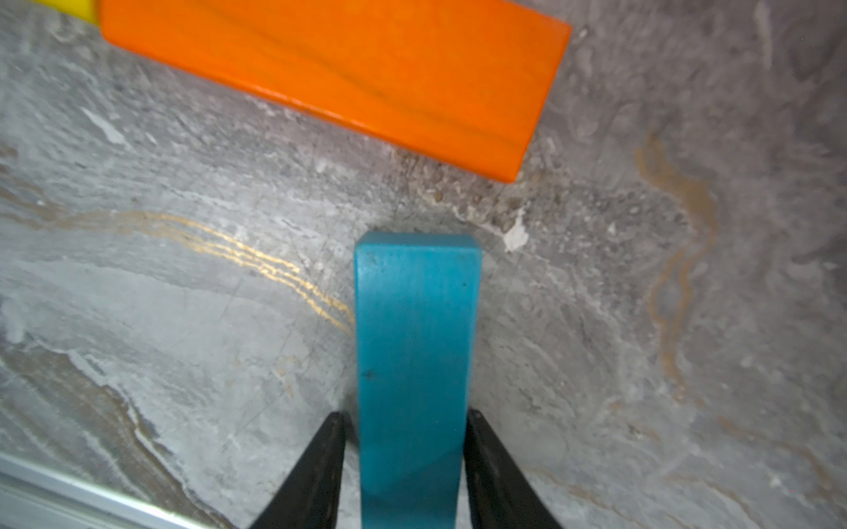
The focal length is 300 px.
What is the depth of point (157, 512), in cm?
11.5
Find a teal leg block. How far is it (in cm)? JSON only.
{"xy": [416, 270], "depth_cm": 6.8}
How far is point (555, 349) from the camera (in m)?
0.09
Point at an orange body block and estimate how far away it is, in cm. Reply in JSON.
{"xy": [430, 74], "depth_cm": 5.9}
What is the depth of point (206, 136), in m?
0.08
